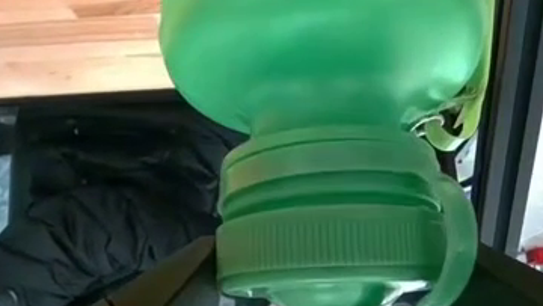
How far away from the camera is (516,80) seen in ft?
0.65

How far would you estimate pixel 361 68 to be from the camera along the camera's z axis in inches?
3.67

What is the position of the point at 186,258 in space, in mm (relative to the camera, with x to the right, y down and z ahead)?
(-16, 20, 91)

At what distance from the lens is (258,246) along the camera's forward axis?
3.35 inches

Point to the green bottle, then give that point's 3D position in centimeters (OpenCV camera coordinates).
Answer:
[326, 106], at (1.1, -0.9, 9.7)

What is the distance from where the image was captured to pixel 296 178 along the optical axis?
3.43 inches

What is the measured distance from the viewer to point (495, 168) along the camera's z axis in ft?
0.70

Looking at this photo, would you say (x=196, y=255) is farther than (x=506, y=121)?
No

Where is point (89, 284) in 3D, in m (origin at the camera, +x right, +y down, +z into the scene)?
(-0.214, 0.156, 0.582)

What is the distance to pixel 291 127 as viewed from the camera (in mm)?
100

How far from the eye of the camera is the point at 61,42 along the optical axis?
1.112 feet

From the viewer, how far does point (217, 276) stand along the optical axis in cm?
9.4

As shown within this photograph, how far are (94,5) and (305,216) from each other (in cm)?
26.5

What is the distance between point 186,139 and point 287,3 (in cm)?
62.6

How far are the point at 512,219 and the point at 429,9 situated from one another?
0.17 meters

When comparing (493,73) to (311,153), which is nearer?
(311,153)

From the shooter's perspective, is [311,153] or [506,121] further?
[506,121]

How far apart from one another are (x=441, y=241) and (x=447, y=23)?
0.134 ft
